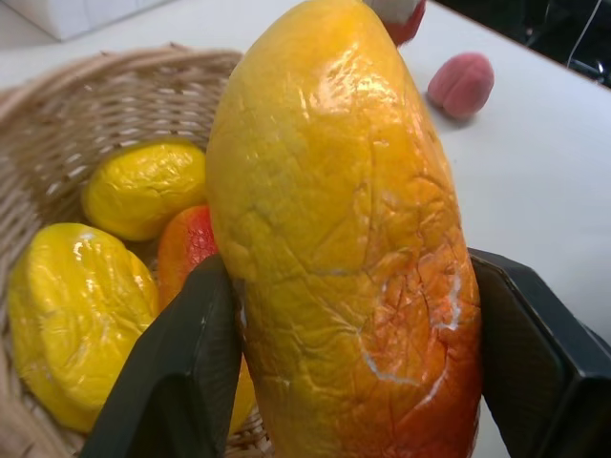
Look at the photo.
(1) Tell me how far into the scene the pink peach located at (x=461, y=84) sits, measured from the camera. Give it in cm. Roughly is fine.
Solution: 37 centimetres
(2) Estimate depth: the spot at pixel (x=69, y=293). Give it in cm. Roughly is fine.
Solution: 16 centimetres
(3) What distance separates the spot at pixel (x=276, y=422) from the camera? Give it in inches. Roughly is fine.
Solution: 3 inches
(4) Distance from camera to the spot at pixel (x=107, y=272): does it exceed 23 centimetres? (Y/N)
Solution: N
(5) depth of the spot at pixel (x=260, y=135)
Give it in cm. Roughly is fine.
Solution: 7 centimetres
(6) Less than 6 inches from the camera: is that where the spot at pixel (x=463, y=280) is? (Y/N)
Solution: Y
